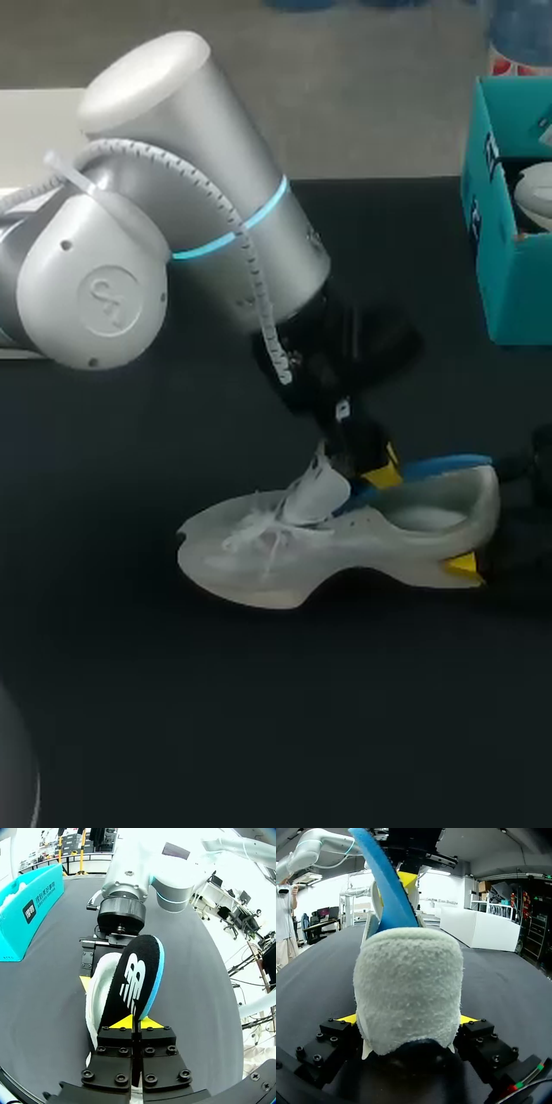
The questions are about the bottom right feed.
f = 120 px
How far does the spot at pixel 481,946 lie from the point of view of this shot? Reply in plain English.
The spot at pixel 481,946 has a depth from the camera of 41.9 centimeters.
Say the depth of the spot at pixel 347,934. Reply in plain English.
In camera coordinates, the spot at pixel 347,934 has a depth of 55.2 centimeters.
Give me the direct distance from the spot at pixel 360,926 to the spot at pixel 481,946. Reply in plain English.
The distance from the spot at pixel 360,926 to the spot at pixel 481,946 is 76.1 centimeters.
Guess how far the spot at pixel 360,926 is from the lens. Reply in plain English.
The spot at pixel 360,926 sits 76.7 centimeters from the camera.
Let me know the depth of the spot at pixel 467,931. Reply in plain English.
The spot at pixel 467,931 has a depth from the camera of 42.8 centimeters.
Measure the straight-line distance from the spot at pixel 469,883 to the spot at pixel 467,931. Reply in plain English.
The distance from the spot at pixel 469,883 to the spot at pixel 467,931 is 512.3 centimeters.
